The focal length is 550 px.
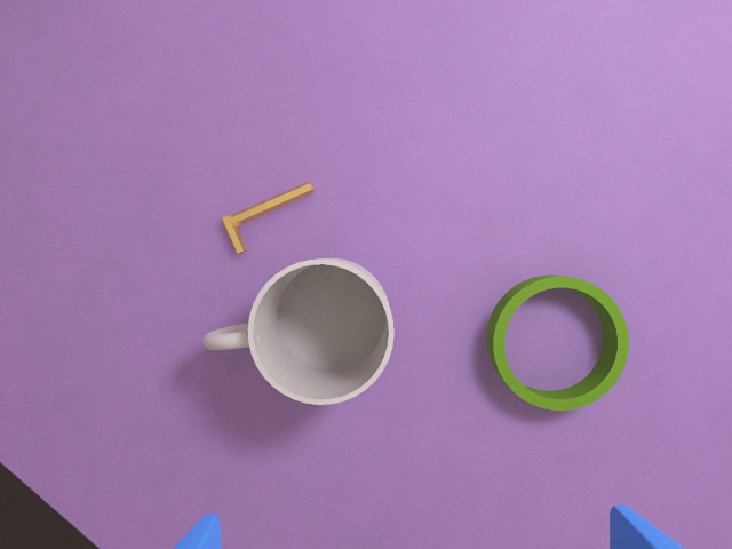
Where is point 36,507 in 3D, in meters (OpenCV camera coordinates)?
(-0.461, 0.325, 0.770)

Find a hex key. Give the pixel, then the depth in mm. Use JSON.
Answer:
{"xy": [261, 211], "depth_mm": 388}

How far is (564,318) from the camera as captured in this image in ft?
1.29

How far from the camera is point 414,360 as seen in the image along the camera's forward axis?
0.40 meters

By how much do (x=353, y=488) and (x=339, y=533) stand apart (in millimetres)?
35

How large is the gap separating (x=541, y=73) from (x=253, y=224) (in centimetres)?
23.1

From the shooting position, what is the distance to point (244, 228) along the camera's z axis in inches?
15.60

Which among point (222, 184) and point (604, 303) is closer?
point (604, 303)

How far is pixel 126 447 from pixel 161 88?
26.1 cm

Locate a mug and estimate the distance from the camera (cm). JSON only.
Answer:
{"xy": [316, 331], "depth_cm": 39.4}

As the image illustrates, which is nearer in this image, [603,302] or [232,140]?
[603,302]

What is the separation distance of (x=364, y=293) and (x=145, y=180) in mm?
177

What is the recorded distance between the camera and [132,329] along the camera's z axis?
1.313ft

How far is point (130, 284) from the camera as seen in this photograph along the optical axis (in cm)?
39.9

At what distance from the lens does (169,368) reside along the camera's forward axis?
0.40 metres

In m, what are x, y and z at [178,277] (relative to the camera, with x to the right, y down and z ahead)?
(-0.135, 0.002, 0.398)

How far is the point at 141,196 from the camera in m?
0.40

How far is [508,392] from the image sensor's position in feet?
1.30
